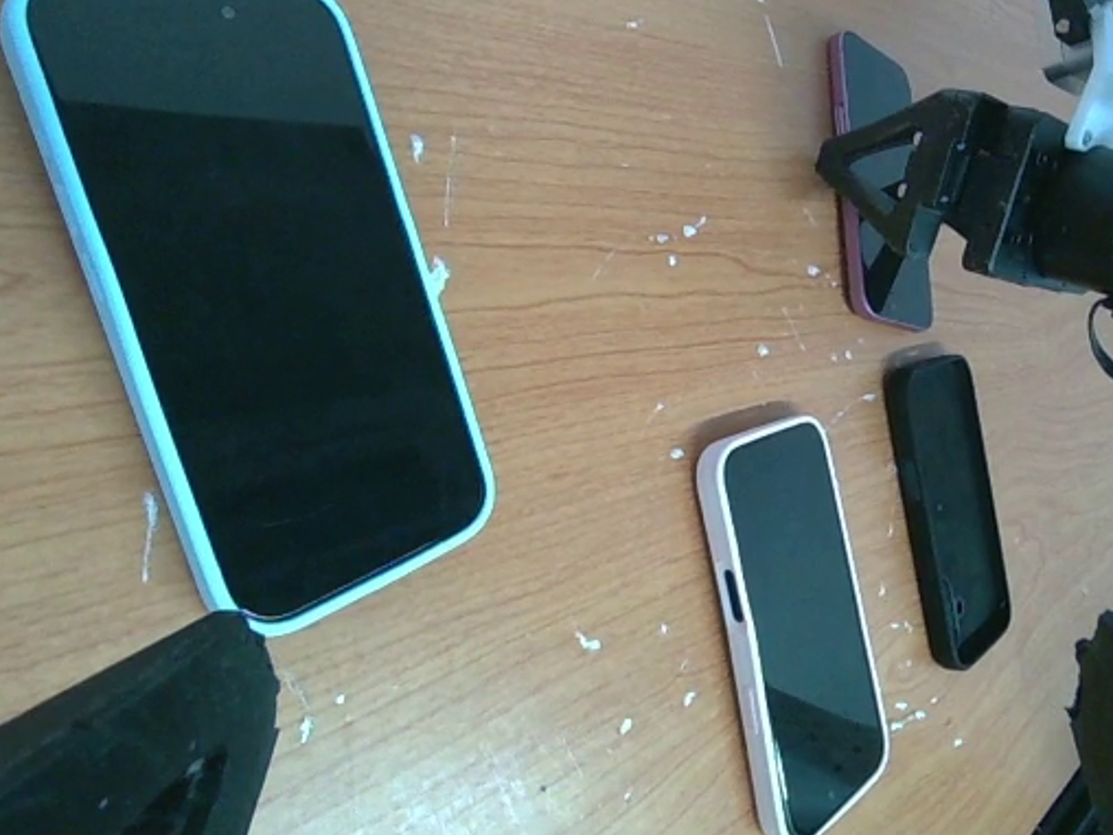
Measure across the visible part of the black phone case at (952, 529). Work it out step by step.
Actual size ≈ 15.7 cm
Endpoints: (923, 359), (975, 661)
Size in pixels = √((975 - 923)² + (661 - 359)²) = 306 px
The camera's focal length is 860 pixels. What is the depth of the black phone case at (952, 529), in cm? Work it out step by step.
Distance = focal length · actual size / size in pixels = 860 · 15.7 / 306 = 44.1 cm
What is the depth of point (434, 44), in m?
0.256
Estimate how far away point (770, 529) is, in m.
0.322
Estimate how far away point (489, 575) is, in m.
0.245
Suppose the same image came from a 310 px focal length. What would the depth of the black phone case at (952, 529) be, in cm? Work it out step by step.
Distance = focal length · actual size / size in pixels = 310 · 15.7 / 306 = 15.9 cm
